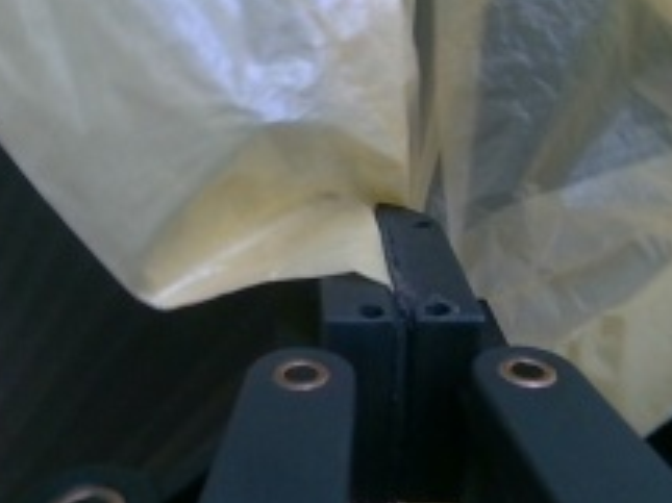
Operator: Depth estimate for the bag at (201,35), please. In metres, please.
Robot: The camera is 0.098 m from the bag at (201,35).
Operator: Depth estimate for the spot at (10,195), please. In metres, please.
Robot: The camera is 0.177 m from the spot at (10,195).
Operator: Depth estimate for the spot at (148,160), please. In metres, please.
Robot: The camera is 0.094 m from the spot at (148,160).
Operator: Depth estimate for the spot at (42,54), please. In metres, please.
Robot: The camera is 0.093 m from the spot at (42,54).
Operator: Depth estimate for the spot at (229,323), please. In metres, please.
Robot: The camera is 0.168 m from the spot at (229,323).
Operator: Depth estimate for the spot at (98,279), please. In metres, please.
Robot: The camera is 0.173 m from the spot at (98,279).
